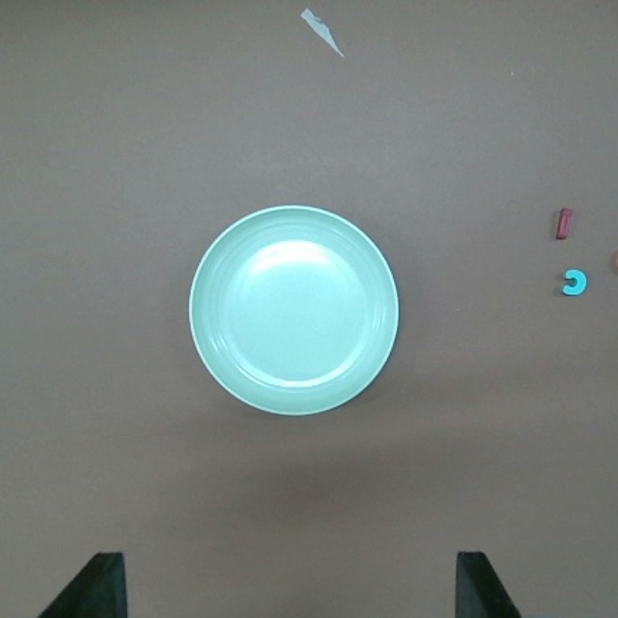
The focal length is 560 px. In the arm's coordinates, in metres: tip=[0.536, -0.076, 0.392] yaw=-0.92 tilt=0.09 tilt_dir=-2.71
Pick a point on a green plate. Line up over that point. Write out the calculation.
Green plate: pixel (292, 302)
Going straight down, the gripper lands at: (324, 347)
Gap right in the picture ≈ -0.031 m
Gap up in the picture ≈ 0.045 m
Picture right, in the arm's axes = (cos(yaw), sin(yaw)) = (cos(-0.92), sin(-0.92)) = (0.606, -0.796)
Picture up, in the arm's axes = (-sin(yaw), cos(yaw)) = (0.796, 0.606)
Move = gap right * picture right + gap up * picture up = -0.031 * (0.606, -0.796) + 0.045 * (0.796, 0.606) = (0.017, 0.052) m
Target = tip + move = (0.536, -0.076) + (0.017, 0.052) = (0.553, -0.024) m
Length of the move = sqrt(0.017^2 + 0.052^2) = 0.055 m
Already lined up (within 0.02 m)? 0.055 >= 0.02, so no
